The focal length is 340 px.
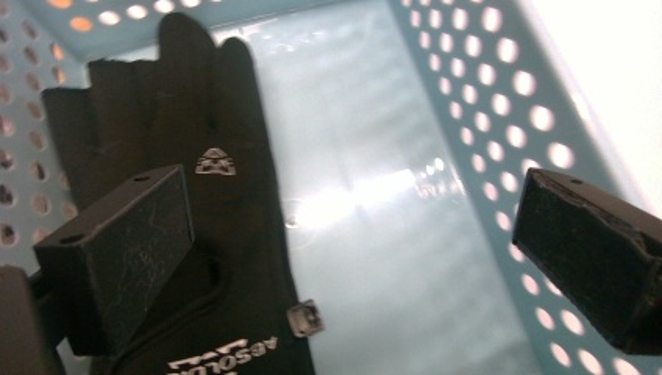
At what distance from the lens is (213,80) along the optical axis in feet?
0.533

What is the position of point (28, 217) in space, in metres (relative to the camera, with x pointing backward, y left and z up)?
(-0.135, 0.122, -0.012)

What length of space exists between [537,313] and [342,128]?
0.130 meters

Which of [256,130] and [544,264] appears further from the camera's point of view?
[256,130]

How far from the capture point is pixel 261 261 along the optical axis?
15.0cm

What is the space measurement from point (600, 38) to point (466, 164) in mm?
140

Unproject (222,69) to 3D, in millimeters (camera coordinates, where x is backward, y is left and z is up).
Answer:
(-166, 54, 58)

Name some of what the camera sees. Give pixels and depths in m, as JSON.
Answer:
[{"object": "black glove", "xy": [180, 141], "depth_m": 0.151}]

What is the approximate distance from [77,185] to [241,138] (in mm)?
78

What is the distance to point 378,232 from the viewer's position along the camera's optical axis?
17.4 cm

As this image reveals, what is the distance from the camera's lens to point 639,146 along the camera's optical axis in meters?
0.198

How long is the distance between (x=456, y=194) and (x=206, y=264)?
12.9 cm

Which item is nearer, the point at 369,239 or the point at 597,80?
the point at 369,239

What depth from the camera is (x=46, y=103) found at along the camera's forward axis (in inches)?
6.32

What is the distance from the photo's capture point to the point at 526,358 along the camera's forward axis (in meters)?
0.161

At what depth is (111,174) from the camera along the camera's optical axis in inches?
5.95

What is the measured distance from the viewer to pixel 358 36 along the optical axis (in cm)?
20.8

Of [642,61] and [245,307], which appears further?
[642,61]
